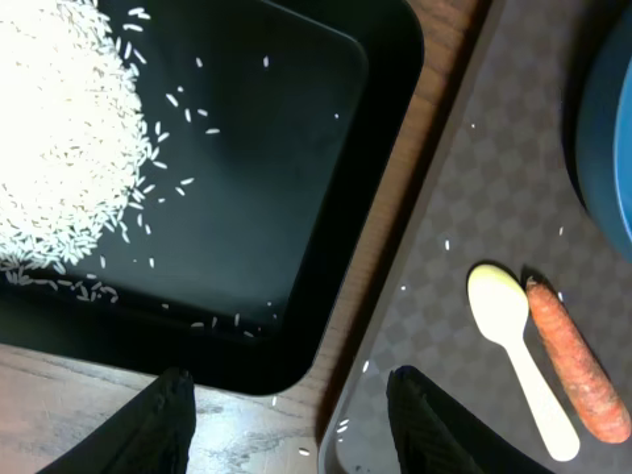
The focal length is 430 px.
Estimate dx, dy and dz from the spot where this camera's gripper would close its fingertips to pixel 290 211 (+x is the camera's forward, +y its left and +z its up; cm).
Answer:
(12.8, 0.6, 4.7)

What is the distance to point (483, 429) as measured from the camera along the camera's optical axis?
0.218ft

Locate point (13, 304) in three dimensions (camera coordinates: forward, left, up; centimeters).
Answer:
(19.2, 14.3, -3.2)

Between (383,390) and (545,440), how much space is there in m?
0.123

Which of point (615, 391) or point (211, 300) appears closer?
point (211, 300)

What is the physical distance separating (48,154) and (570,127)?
0.907 ft

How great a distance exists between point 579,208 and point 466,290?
8.5cm

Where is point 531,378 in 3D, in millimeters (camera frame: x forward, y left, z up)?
(278, -135, -90)

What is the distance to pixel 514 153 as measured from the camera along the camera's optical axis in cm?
24.7

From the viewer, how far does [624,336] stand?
0.967ft

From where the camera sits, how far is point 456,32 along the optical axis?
0.226m

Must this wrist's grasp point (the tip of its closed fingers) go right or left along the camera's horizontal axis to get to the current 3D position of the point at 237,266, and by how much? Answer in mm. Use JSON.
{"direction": "left", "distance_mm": 34}

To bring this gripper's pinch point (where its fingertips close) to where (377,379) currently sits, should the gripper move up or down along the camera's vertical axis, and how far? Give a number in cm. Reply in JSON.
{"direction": "down", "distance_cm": 5.1}

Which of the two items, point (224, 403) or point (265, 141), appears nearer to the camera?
point (265, 141)

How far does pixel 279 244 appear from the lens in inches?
8.87

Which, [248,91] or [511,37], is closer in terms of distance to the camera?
[248,91]

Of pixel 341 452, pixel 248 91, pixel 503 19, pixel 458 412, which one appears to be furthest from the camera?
pixel 341 452

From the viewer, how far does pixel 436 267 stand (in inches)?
9.85

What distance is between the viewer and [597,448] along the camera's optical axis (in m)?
0.312

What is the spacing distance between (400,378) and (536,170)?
207 millimetres

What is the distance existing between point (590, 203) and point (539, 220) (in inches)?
1.10

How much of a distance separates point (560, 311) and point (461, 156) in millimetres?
109

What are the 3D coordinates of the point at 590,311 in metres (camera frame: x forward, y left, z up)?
(0.284, -0.175, -0.048)

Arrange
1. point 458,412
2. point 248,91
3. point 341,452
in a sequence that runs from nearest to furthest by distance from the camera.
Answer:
1. point 458,412
2. point 248,91
3. point 341,452

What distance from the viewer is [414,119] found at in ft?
0.757

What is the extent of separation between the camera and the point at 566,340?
0.853 feet

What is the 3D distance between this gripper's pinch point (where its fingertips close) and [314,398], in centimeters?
17.0
